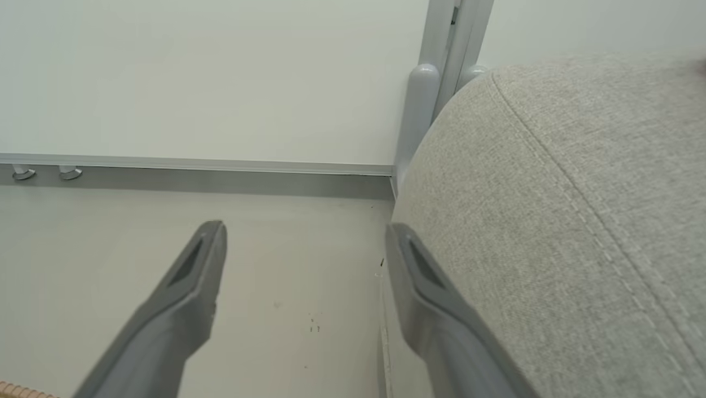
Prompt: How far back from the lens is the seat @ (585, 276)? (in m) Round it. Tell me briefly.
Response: Measured from the camera, the seat @ (585, 276) is 0.15 m away.

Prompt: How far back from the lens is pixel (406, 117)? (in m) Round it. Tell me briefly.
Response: Measured from the camera, pixel (406, 117) is 0.59 m away.

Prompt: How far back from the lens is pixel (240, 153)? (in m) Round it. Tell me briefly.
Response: Measured from the camera, pixel (240, 153) is 0.61 m away.

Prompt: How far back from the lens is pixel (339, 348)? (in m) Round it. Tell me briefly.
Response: Measured from the camera, pixel (339, 348) is 0.46 m away.

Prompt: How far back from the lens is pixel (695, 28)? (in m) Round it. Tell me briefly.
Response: Measured from the camera, pixel (695, 28) is 0.54 m away.

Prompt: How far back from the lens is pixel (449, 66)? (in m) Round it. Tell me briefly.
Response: Measured from the camera, pixel (449, 66) is 0.56 m away.

